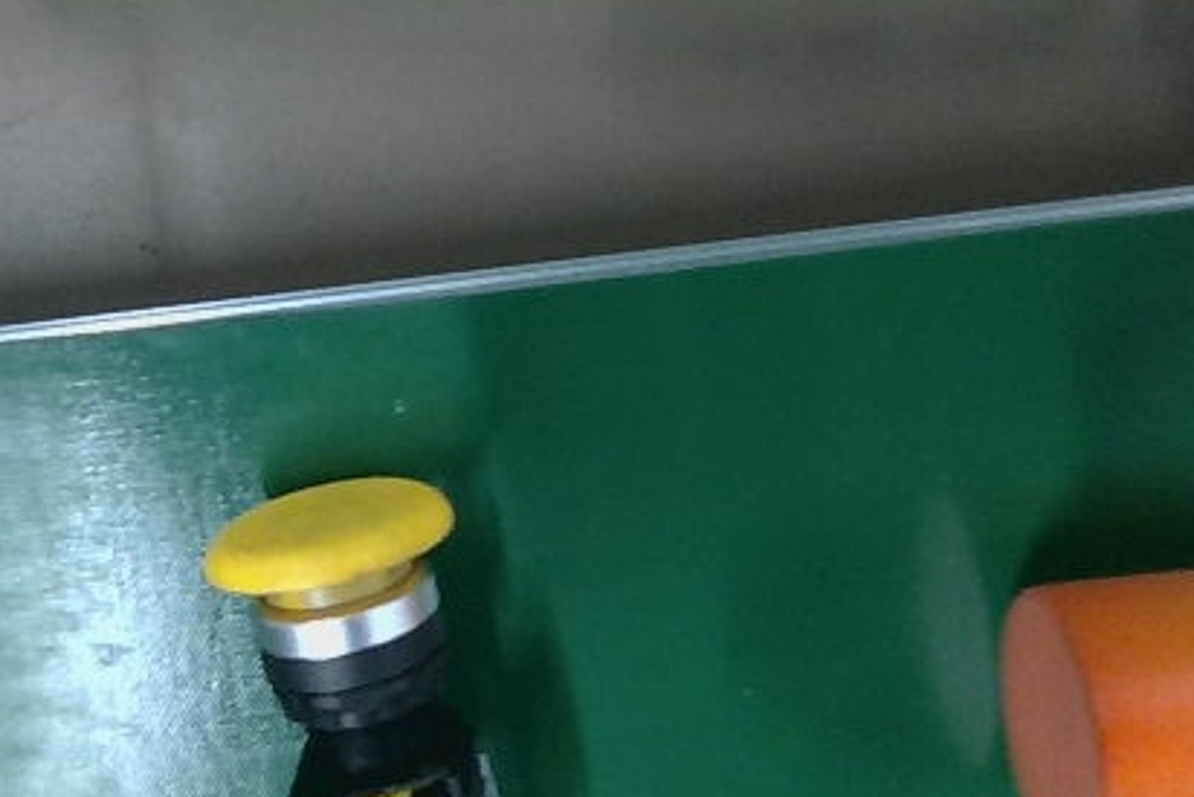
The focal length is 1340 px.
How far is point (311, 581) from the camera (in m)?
0.200
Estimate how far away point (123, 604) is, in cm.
22.8
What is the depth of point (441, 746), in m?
0.209
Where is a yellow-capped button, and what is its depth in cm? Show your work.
Pixel: (328, 546)
Edges: (207, 575), (454, 514)
Size in pixels = √((454 - 207)² + (575 - 514)²) = 254 px
Physical size ≈ 3.9 cm
Depth = focal length · physical size / size in pixels = 1340 · 3.9 / 254 = 20.6 cm
